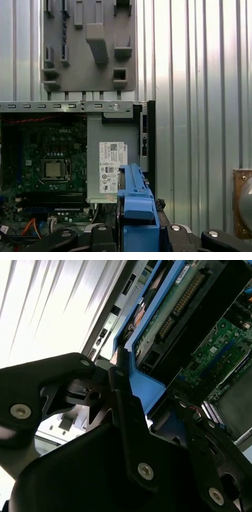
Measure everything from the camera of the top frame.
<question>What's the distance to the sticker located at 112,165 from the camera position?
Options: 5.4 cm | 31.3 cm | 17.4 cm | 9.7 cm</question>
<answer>31.3 cm</answer>
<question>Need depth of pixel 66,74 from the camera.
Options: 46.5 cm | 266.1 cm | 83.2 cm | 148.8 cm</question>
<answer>46.5 cm</answer>
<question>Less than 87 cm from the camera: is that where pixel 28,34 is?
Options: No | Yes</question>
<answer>Yes</answer>
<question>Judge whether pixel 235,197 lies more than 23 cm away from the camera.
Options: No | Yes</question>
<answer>Yes</answer>
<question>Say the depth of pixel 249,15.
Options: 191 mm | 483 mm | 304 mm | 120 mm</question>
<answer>483 mm</answer>
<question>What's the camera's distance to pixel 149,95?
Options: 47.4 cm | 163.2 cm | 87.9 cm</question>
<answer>47.4 cm</answer>
